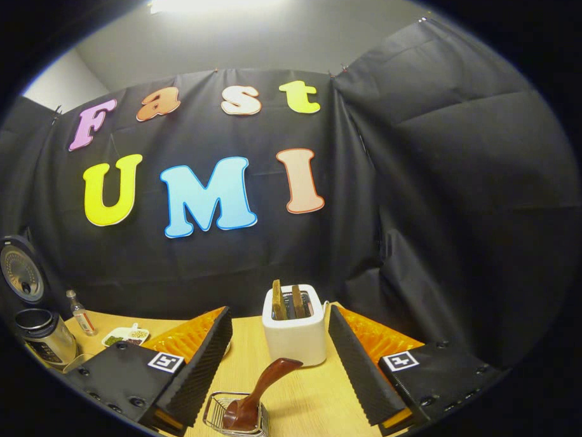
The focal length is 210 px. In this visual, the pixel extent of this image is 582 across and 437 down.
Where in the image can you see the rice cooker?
(44, 334)

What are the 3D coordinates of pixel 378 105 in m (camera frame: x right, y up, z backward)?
(0.424, 0.614, -0.773)

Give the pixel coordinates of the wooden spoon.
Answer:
(260, 392)

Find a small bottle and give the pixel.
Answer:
(79, 313)

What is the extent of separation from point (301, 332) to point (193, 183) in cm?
66.8

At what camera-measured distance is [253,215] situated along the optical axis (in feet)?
2.499

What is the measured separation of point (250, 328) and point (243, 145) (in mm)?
779

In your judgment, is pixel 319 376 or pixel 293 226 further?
pixel 293 226

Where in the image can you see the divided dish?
(125, 336)

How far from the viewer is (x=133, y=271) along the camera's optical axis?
594 mm

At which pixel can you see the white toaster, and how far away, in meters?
(295, 331), 0.321 meters

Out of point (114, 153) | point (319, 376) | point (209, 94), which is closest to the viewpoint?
point (319, 376)

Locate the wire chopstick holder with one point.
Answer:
(261, 430)

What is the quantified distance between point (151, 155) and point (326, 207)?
78.2cm

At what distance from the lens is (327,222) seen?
0.866 meters

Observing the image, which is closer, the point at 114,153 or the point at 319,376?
the point at 319,376

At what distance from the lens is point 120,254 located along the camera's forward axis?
582 mm

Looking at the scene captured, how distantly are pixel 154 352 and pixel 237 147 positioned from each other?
0.852m

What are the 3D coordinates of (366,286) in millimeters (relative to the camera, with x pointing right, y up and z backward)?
(337, -337, -818)

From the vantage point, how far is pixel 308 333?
32.4 centimetres

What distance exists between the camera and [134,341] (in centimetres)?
37.7

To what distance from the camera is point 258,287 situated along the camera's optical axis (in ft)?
2.437

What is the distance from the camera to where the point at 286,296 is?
0.431 metres
